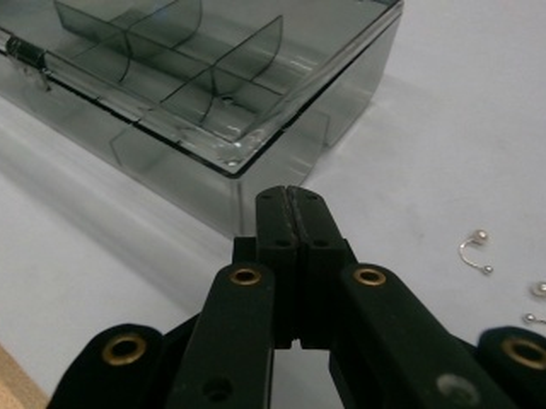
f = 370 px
- Between the spot at (212, 258) and the spot at (364, 379), which is at greater depth?
- The spot at (212, 258)
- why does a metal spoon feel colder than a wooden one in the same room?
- metal conducts heat away from your hand faster than wood does.
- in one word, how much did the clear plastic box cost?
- unknown
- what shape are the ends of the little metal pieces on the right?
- round, like tiny balls
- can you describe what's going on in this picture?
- a black gripper with its fingers closed is pointing at a clear plastic box with dividers inside. the box sits on a pale surface, and a few small shiny metal pieces with ball ends lie off to the right.
- From the spot at (212, 258), how far is the small latch at pixel (26, 55)? Round it.
- Approx. 0.10 m
